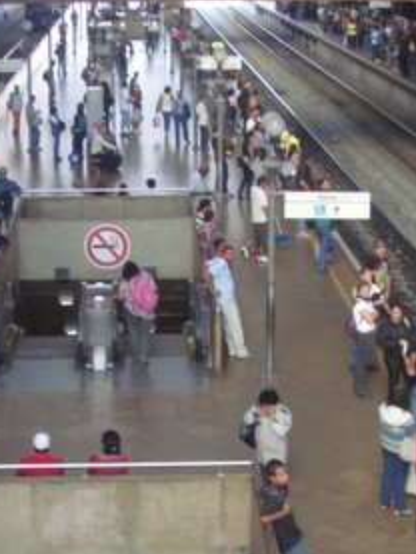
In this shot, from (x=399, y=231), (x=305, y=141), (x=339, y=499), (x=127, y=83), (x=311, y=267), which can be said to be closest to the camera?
(x=339, y=499)

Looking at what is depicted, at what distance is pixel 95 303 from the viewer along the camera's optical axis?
18721 millimetres

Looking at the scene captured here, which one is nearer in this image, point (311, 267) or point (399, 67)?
point (311, 267)

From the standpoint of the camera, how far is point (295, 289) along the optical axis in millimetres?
22411

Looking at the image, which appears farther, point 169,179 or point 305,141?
point 305,141

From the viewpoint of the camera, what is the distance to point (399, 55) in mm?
51252

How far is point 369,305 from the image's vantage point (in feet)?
54.4

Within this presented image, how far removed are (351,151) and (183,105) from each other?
16.3 ft

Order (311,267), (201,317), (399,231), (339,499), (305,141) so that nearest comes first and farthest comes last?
(339,499)
(201,317)
(311,267)
(399,231)
(305,141)

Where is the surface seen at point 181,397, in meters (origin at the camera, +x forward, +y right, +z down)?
(17.21, -0.32, 1.44)

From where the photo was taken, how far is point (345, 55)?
59.5 m

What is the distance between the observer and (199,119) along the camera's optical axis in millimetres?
36439

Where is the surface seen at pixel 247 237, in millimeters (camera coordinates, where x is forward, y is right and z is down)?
(26300, 706, -723)

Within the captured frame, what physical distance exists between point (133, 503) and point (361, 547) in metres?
2.46

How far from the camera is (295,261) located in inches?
960

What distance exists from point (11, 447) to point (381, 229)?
15.2 meters

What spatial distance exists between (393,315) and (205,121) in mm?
20445

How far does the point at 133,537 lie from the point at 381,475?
260 cm

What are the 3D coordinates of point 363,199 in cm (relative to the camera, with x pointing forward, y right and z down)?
(1688, 180, -90)

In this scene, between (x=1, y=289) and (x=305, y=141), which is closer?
(x=1, y=289)

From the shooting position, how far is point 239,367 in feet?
60.3

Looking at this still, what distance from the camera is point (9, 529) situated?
46.6 ft

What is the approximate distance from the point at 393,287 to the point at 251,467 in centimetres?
1126
